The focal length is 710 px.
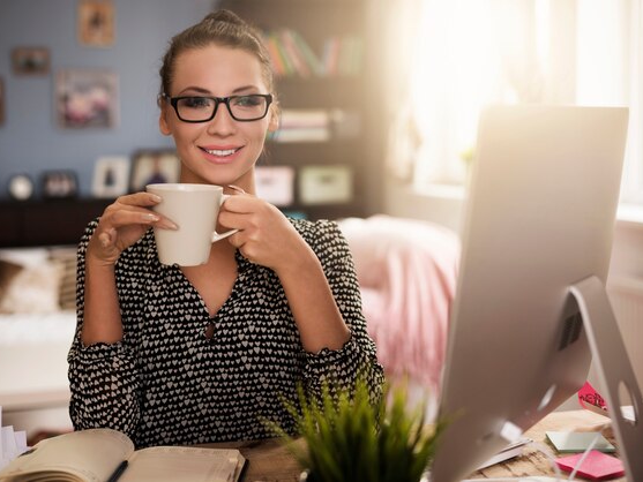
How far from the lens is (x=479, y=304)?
62cm

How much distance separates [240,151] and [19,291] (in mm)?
2453

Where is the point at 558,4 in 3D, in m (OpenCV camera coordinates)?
(0.78, -0.78, 2.37)

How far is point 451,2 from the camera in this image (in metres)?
3.49

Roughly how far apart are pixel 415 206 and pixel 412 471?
3155mm

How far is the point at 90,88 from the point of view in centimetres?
399

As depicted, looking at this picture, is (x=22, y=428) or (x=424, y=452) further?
(x=22, y=428)

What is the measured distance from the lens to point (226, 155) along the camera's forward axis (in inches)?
43.8

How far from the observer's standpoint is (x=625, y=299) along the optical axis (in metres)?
1.81

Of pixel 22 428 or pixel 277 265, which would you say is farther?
pixel 22 428

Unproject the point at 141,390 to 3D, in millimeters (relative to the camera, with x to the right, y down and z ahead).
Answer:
(-292, 243, 1159)

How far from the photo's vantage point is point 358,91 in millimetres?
4318

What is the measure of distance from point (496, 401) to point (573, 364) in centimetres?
20

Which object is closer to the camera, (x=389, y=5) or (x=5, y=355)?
(x=5, y=355)

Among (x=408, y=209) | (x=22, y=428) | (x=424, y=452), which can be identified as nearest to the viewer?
(x=424, y=452)

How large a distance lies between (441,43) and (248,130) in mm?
2676

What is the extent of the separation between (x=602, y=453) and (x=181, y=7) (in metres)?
3.78

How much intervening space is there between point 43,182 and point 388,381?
12.1 feet

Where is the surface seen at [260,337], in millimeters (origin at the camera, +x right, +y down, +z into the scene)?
(-102, 161, 1192)

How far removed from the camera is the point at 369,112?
4295mm

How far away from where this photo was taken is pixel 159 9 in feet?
13.4

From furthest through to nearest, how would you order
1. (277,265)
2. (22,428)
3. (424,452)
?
1. (22,428)
2. (277,265)
3. (424,452)

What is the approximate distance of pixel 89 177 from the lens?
404 cm
